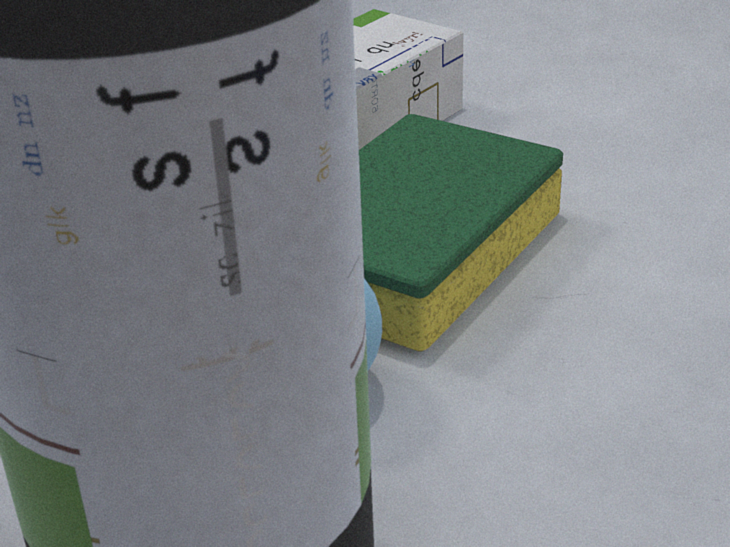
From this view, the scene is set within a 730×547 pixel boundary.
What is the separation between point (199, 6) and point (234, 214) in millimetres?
34

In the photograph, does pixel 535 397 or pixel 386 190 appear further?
pixel 386 190

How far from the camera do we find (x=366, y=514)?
247mm

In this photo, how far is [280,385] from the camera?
20.2 cm

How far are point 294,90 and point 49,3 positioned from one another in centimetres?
3.9

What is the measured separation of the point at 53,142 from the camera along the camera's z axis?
0.549 feet

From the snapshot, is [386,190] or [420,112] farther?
[420,112]

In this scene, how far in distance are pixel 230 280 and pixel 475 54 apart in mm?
377

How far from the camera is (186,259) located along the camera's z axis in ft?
0.59

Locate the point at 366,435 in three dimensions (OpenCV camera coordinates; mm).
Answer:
(0, 33, 238)

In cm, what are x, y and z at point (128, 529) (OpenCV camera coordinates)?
(-4.3, 4.6, 21.0)

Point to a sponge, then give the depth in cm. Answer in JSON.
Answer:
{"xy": [447, 218], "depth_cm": 36.5}

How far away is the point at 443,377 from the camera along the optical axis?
1.115 ft

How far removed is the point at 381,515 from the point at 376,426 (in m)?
0.03

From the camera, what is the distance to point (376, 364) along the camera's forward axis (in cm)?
34.6

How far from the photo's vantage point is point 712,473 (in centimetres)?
30.2

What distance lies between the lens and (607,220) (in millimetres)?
411

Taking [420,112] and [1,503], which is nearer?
[1,503]
